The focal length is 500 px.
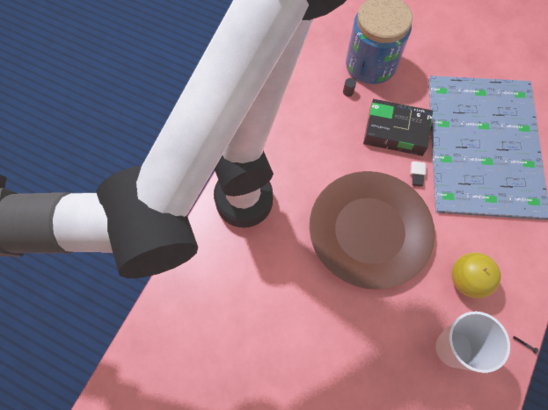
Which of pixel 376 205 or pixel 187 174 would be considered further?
pixel 376 205

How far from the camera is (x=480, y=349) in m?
0.633

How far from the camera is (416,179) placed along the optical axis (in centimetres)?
73.6

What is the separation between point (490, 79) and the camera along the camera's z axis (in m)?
0.800

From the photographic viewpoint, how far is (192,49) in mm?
1597

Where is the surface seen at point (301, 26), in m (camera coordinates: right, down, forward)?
(0.021, -0.138, 0.388)

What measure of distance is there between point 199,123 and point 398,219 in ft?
1.436

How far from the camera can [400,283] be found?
0.674 meters

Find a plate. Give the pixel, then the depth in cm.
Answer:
(372, 230), 71.3 cm

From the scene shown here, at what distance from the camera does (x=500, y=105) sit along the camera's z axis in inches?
30.80

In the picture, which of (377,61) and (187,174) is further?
(377,61)

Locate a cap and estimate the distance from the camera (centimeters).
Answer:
(349, 87), 77.5 centimeters

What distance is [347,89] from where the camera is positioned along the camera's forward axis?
0.783 metres

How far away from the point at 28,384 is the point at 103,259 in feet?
1.159

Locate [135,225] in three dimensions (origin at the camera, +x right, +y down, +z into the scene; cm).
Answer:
(-10.2, 1.5, 36.5)

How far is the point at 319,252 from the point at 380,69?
29.9 cm

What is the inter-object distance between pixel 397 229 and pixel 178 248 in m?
0.418

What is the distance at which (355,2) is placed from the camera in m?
0.869

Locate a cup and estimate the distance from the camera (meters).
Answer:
[474, 343], 0.647 meters
